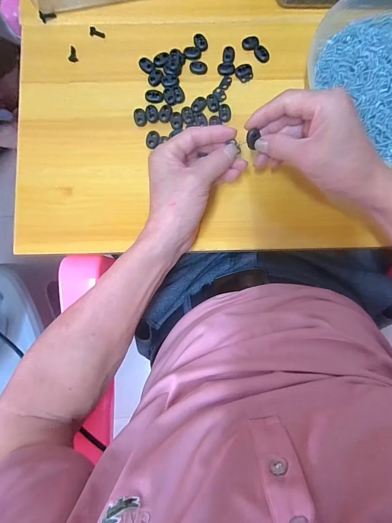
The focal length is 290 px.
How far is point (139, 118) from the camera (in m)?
0.35
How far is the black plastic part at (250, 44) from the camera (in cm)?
36.1
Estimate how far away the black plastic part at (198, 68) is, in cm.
36.0
